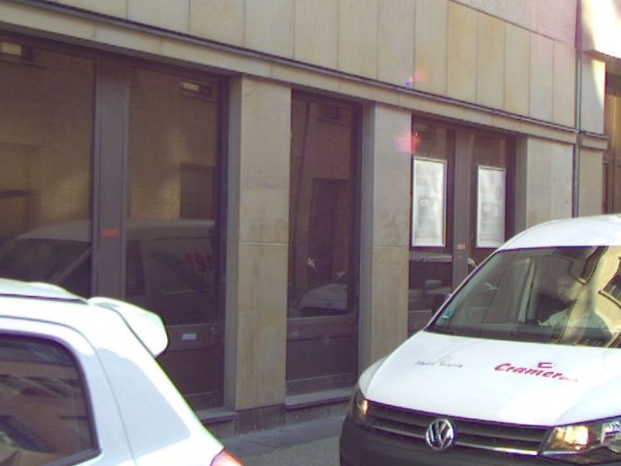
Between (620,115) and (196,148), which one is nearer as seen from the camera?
(196,148)

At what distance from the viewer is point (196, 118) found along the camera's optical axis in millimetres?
7027

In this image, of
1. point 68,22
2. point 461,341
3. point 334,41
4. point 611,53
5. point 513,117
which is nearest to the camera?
point 461,341

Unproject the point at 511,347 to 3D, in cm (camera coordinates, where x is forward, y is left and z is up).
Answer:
(490, -100, -56)

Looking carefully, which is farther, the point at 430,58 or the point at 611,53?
the point at 611,53

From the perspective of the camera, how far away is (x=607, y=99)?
1339cm

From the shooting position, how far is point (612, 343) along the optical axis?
4791mm

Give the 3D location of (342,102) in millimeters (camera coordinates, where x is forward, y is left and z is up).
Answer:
(8366, -259, 1115)

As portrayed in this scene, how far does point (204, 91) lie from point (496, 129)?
4.54m

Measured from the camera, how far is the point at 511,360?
4.73 m

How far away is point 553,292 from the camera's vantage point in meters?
7.00

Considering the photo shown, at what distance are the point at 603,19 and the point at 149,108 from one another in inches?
293

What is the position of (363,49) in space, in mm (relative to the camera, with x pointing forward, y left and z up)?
(8455, -446, 1584)

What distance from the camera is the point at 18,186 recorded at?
225 inches

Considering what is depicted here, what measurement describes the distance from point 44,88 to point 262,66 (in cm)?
203

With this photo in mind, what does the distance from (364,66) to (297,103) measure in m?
0.90

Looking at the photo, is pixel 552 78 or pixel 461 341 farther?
pixel 552 78

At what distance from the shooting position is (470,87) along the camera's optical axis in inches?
392

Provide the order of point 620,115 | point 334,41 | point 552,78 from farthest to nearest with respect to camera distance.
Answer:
point 620,115
point 552,78
point 334,41

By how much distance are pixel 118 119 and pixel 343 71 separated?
2.48 metres

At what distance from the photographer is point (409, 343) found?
17.3 feet

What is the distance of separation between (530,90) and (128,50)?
19.3 ft

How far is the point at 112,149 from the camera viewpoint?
634 cm
